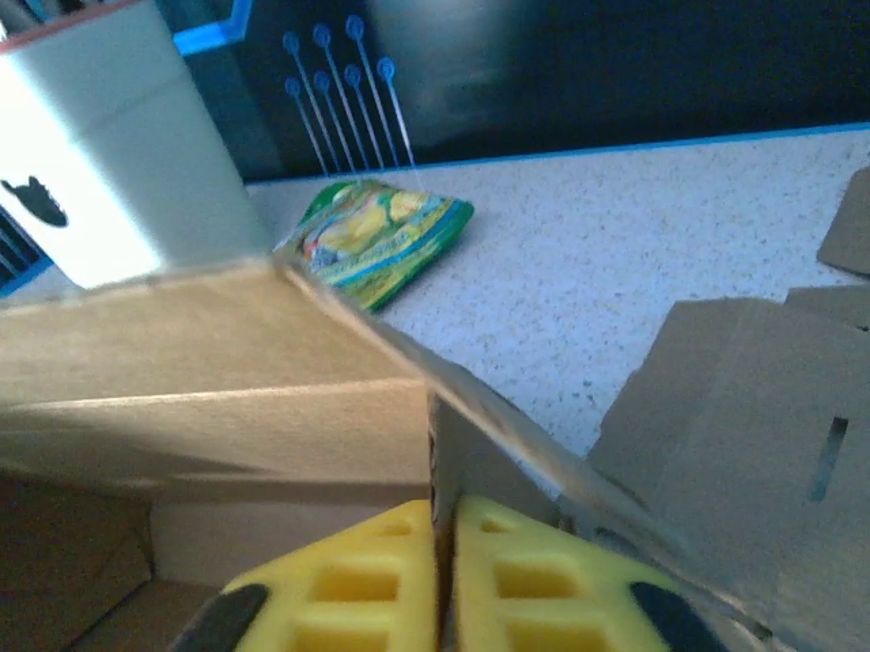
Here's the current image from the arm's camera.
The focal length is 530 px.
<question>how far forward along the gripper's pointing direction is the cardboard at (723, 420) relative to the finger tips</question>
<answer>About 10.6 centimetres</answer>
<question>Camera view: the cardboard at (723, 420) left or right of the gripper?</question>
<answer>Right</answer>
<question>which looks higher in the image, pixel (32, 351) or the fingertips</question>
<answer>Pixel (32, 351)</answer>
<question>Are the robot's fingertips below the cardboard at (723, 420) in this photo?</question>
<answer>Yes</answer>
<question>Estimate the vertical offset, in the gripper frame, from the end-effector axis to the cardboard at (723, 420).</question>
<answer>Down 5.3 centimetres</answer>
